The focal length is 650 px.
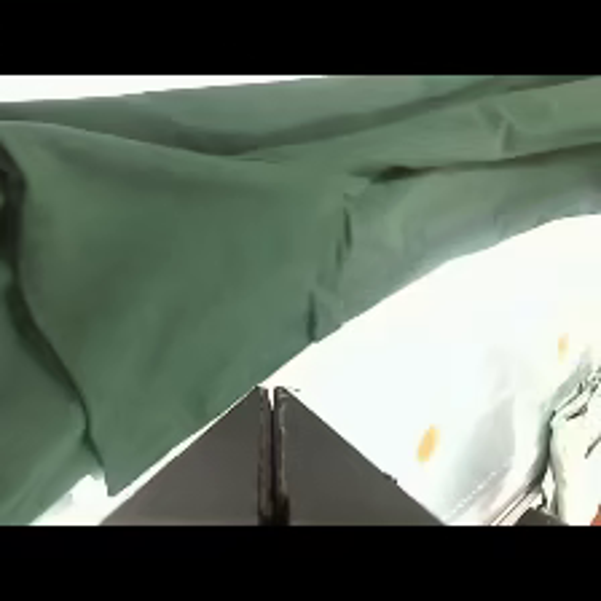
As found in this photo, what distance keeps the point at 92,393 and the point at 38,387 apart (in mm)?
27

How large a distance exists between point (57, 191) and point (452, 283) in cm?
36.6

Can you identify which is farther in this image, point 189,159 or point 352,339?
point 352,339

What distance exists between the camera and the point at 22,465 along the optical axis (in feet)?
0.94

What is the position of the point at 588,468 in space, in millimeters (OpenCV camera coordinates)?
(416, 212, 868)

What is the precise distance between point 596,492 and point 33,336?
2.887ft

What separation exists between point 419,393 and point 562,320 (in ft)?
0.99

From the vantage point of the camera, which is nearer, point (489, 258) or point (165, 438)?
point (165, 438)

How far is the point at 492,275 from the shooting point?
1.937 feet

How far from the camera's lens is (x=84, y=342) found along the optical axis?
0.950 ft

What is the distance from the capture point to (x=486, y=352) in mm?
626

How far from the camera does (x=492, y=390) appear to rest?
2.160ft

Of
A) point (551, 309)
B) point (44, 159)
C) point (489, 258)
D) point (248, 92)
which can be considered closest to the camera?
point (44, 159)

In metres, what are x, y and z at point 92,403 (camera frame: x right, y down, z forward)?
(-0.088, 0.044, 0.303)

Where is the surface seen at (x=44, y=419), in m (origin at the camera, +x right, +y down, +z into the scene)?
(-0.105, 0.049, 0.286)

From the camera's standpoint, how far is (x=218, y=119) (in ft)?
1.03

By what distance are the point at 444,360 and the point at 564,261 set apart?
0.24 m

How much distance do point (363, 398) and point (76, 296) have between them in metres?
0.27

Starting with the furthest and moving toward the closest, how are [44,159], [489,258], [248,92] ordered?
[489,258], [248,92], [44,159]

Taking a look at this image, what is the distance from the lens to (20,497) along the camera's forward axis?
291 millimetres

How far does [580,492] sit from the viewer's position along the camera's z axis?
2.847ft

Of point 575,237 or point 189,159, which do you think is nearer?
point 189,159

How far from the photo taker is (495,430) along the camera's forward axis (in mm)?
694
